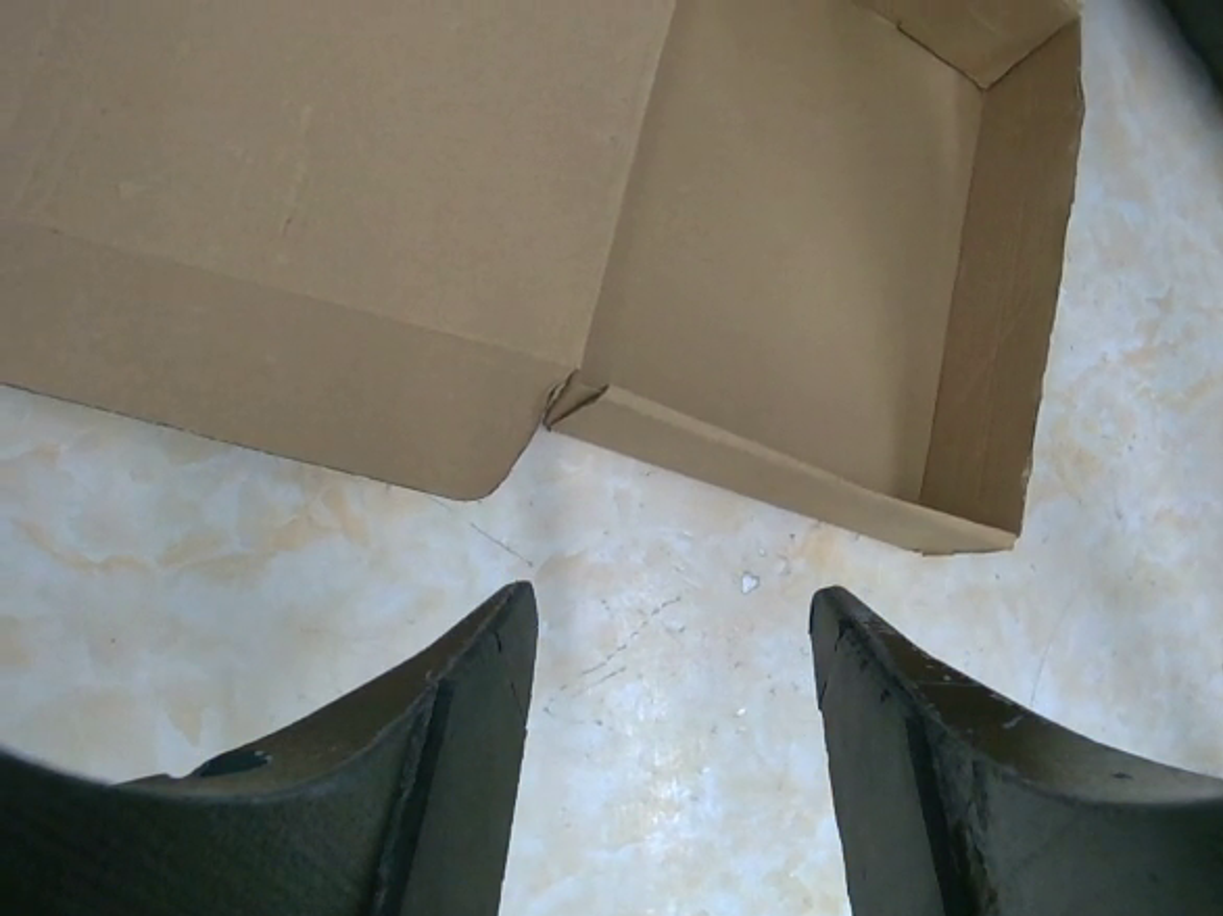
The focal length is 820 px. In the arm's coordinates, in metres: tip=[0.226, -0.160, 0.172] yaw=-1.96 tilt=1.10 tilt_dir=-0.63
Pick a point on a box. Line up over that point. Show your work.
Box: at (739, 240)
Spot straight below the gripper: (502, 628)
Offset right in the image ≈ 0.095 m
Offset up in the image ≈ 0.168 m
Image right, in the arm's axes = (cos(yaw), sin(yaw)) = (cos(-1.96), sin(-1.96)) = (-0.379, -0.925)
Image up, in the arm's axes = (-sin(yaw), cos(yaw)) = (0.925, -0.379)
Move = offset right × image right + offset up × image up = 0.095 × (-0.379, -0.925) + 0.168 × (0.925, -0.379) = (0.119, -0.152) m
Goal = tip + move = (0.226, -0.160) + (0.119, -0.152) = (0.345, -0.312) m
Distance to move = √(0.119² + (-0.152)²) = 0.193 m
Lined up before the move (within 0.02 m)? 0.193 ≥ 0.02, so no
